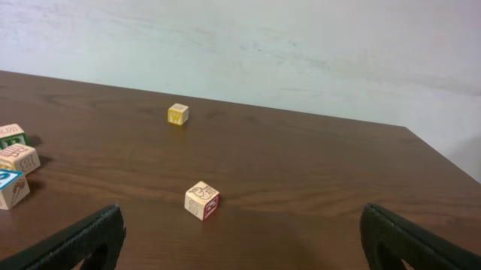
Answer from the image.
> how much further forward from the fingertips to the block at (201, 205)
About 15.1 centimetres along the axis.
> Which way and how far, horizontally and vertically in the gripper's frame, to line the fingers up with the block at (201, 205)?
Move 4.4 centimetres to the left and 12.1 centimetres down.
